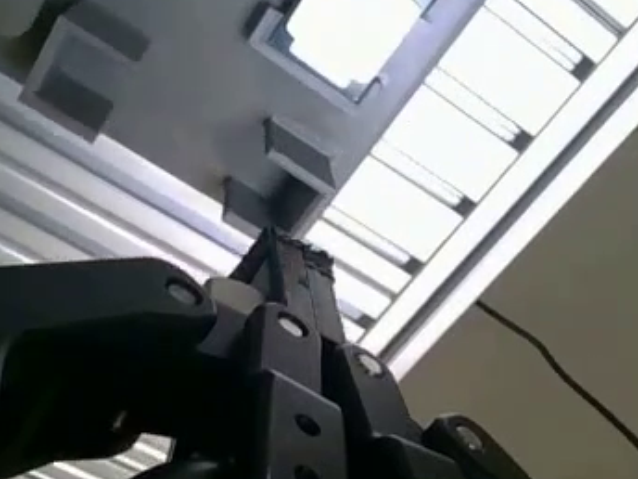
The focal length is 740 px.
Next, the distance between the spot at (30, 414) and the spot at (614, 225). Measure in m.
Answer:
1.334 meters
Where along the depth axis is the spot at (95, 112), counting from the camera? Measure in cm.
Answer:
30.3 centimeters
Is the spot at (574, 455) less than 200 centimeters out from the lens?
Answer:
yes
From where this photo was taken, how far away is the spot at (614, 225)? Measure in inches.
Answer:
51.5 inches
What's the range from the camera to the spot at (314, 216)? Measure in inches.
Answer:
12.3 inches
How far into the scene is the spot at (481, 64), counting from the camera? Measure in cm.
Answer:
33.5 centimeters
